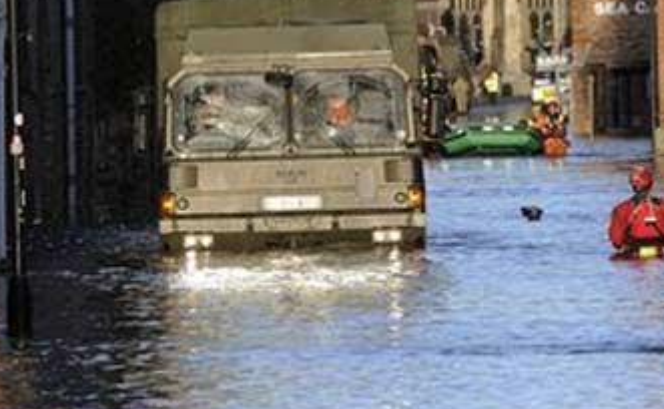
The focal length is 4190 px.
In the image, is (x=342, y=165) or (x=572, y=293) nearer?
(x=572, y=293)

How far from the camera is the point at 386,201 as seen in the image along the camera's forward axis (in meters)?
41.5

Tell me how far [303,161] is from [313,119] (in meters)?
0.57

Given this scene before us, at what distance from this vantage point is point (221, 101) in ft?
137

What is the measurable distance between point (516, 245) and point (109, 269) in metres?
6.26

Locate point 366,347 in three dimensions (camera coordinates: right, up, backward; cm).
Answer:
(22, -93, -2730)

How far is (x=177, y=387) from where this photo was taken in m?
24.1

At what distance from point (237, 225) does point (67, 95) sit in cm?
1223

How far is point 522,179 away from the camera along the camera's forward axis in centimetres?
7091

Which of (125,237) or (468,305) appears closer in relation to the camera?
(468,305)

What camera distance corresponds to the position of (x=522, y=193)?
207ft

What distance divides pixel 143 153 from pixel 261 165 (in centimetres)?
1298

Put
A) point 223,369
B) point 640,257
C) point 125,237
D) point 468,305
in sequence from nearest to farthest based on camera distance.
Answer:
point 223,369 → point 468,305 → point 640,257 → point 125,237

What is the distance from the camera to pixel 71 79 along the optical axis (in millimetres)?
53617

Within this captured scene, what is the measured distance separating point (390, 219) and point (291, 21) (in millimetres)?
3381

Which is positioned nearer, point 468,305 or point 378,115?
point 468,305

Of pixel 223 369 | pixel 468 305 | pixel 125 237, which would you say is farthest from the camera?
pixel 125 237

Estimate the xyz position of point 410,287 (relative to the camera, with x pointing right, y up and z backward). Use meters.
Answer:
(0.65, -0.69, -34.86)

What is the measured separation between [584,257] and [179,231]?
402 centimetres

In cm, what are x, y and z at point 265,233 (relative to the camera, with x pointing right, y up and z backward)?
(-65, -29, -4143)

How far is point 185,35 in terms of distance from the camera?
4381 centimetres

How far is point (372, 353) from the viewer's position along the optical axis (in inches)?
1051

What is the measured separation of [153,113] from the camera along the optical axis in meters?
50.8
